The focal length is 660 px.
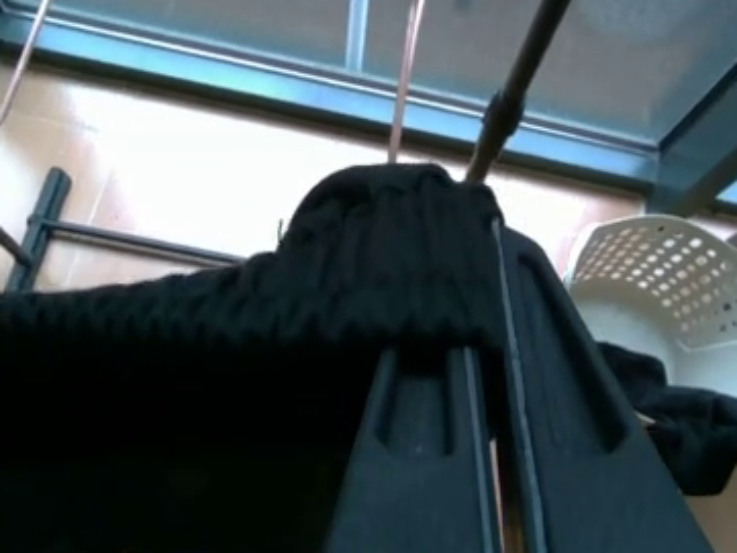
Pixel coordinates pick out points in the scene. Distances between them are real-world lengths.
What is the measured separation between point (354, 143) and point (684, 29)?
0.702 metres

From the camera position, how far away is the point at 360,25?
129.8 centimetres

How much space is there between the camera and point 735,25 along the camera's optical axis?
1.099 metres

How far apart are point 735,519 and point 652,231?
639 mm

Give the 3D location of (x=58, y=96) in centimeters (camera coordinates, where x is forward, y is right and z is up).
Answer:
(145.2, -65.2, 38.0)

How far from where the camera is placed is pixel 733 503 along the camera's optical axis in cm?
130.6

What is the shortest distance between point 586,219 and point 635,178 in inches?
5.51

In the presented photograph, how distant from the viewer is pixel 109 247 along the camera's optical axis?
54.22 inches

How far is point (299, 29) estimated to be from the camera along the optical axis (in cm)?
134.2

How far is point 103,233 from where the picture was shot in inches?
53.80

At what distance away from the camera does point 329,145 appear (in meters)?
1.474

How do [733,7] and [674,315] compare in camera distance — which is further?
[674,315]

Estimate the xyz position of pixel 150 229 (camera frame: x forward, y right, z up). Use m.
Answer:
(1.384, -0.440, 0.095)

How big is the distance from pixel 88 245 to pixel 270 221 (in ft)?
1.186

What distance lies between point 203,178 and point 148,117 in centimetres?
18.5

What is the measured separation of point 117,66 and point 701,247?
3.998 feet

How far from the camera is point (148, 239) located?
1368 millimetres

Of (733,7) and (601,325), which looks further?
(601,325)

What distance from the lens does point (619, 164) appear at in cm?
145.2

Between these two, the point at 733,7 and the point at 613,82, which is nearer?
the point at 733,7

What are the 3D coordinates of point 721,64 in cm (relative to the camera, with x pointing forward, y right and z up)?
(119.7, 66.8, 40.2)
